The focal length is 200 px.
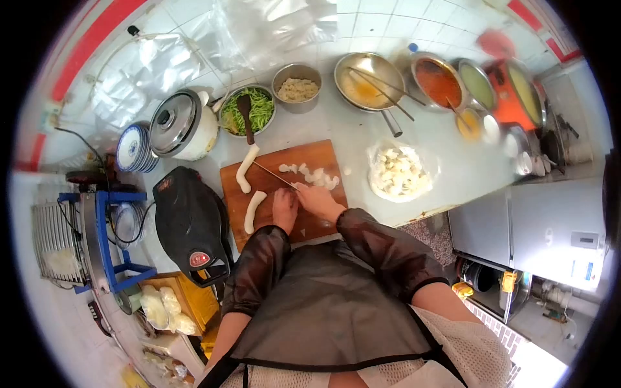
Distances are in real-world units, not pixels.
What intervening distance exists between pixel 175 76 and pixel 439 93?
84.5 centimetres

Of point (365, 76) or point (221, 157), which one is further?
point (221, 157)

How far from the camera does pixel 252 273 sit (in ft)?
1.28

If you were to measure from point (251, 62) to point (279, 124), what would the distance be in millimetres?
296

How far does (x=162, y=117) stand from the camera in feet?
1.32

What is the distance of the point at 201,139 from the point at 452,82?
0.94m

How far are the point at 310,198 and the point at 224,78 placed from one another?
48.5 centimetres

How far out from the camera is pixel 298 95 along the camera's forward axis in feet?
1.99

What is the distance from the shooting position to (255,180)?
601 mm

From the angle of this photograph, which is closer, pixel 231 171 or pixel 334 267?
pixel 334 267

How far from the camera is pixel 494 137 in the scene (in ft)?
2.03

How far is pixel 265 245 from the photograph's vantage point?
1.551 feet

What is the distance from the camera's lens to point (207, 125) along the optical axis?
541 millimetres

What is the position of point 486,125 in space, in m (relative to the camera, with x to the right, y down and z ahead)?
(0.772, -0.334, 0.602)

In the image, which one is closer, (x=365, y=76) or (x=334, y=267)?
(x=334, y=267)

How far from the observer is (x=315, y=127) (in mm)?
653

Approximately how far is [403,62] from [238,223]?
79.9 cm

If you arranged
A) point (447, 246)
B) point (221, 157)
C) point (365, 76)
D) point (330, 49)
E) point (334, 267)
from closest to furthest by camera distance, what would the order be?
1. point (334, 267)
2. point (330, 49)
3. point (365, 76)
4. point (221, 157)
5. point (447, 246)

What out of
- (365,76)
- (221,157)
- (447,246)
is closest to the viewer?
(365,76)

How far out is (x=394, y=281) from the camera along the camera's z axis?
0.34 meters

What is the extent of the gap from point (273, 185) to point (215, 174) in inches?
8.91

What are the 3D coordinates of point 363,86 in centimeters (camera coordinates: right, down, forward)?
(17.1, -40.4, 62.1)

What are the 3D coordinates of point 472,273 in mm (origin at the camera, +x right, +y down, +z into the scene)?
(1259, 600, 1144)
